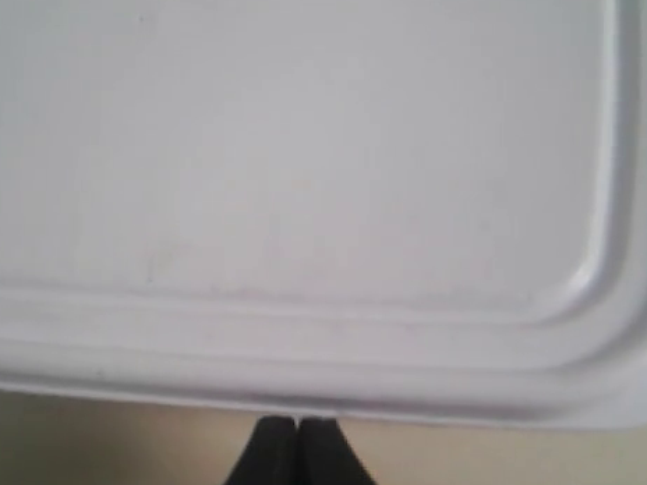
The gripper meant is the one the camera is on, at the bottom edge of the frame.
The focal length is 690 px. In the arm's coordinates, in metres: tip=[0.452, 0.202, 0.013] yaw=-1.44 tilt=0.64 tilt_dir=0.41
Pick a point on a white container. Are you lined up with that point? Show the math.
White container: pixel (400, 194)
Going straight down, the gripper lands at: (319, 467)
Error right in the image ~ 0.019 m
Error up in the image ~ 0.060 m
Image right, in the arm's axes = (cos(yaw), sin(yaw)) = (cos(-1.44), sin(-1.44)) = (0.130, -0.991)
Image up, in the arm's axes = (-sin(yaw), cos(yaw)) = (0.991, 0.130)
Move = error right * image right + error up * image up = 0.019 * (0.130, -0.991) + 0.060 * (0.991, 0.130) = (0.062, -0.011) m
Goal = tip + move = (0.452, 0.202) + (0.062, -0.011) = (0.514, 0.191) m
Distance to move = sqrt(0.062**2 + (-0.011)**2) = 0.063 m
Lined up (within 0.02 m)? 0.063 >= 0.02, so no
